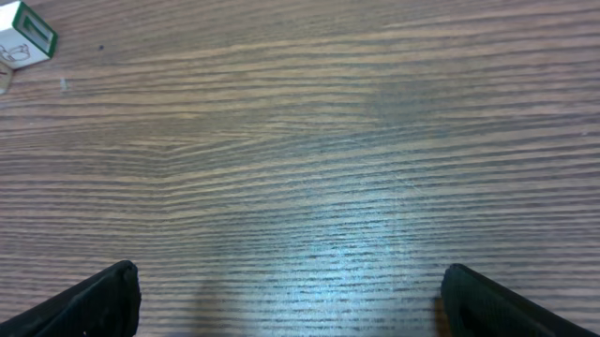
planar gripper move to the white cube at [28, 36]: Left by 18.8 cm, then up by 6.7 cm.
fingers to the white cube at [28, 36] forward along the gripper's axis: 15.5 cm.
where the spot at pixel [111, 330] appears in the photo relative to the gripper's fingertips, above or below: Below.
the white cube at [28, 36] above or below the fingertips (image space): Above.
